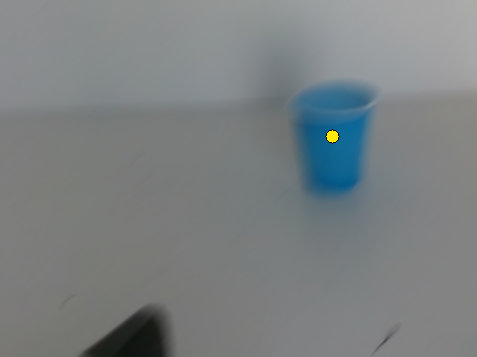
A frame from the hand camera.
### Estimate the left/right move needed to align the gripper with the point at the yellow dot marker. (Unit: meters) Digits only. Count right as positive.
0.020

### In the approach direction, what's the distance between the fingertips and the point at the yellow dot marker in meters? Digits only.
0.300

